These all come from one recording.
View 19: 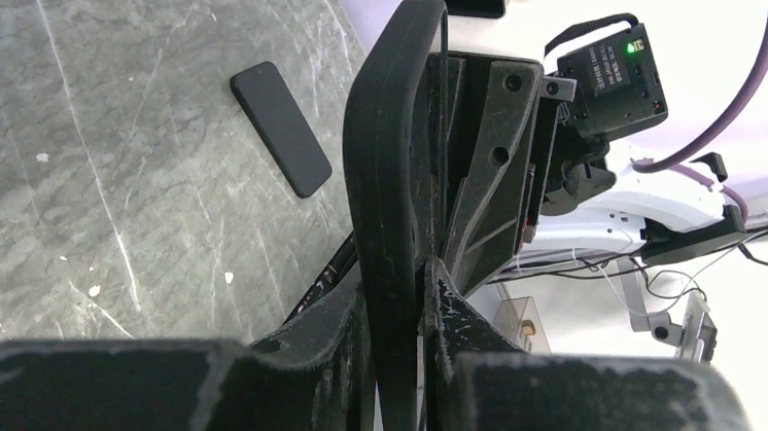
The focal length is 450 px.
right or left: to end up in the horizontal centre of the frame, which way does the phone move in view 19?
Right
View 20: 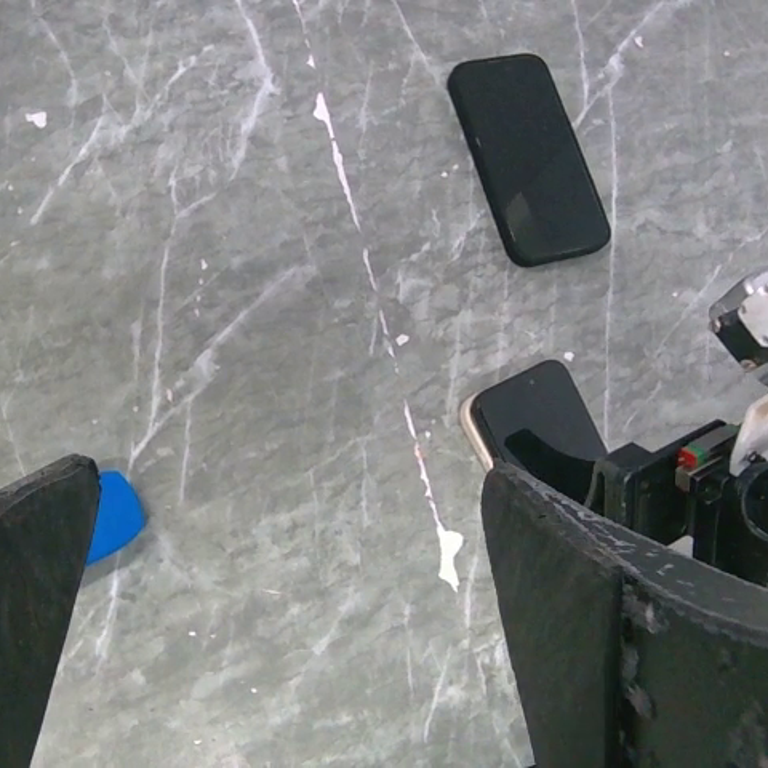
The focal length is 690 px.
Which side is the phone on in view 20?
Right
